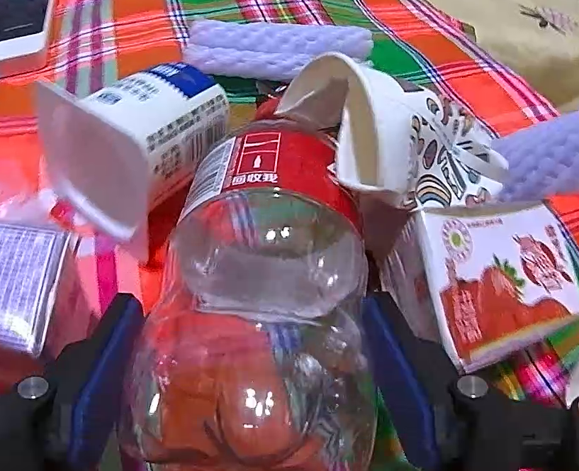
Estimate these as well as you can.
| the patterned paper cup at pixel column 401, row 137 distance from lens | 13 centimetres |
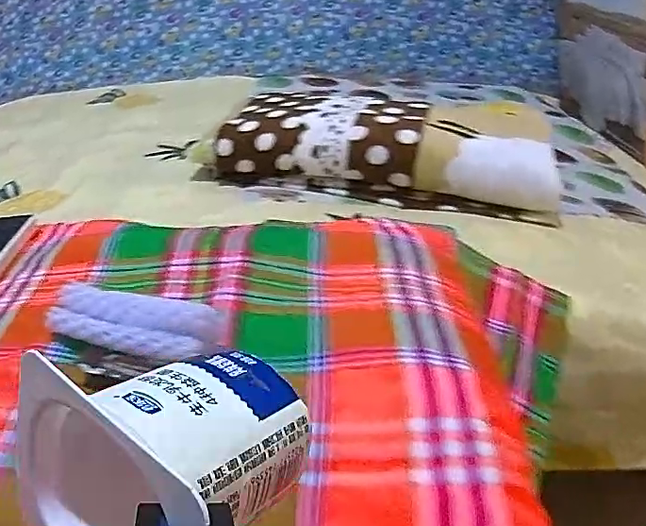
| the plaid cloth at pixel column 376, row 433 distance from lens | 28 centimetres |
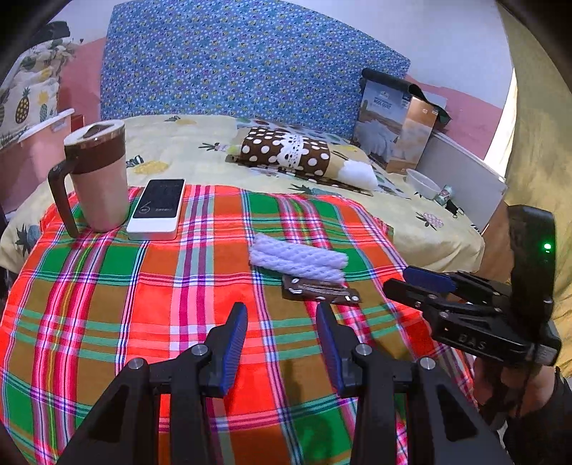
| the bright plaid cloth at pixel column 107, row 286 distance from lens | 17 centimetres |
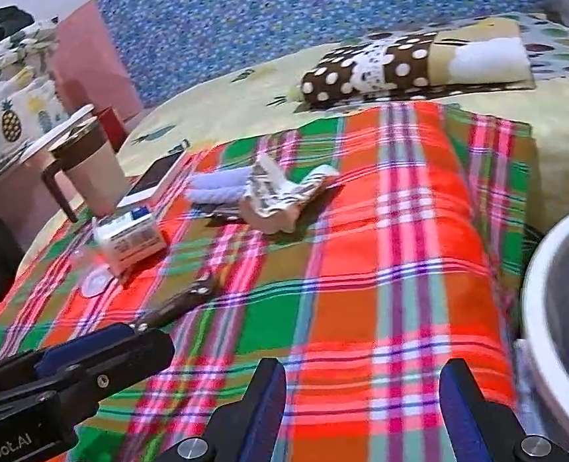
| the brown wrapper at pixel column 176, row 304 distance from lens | 31 centimetres |
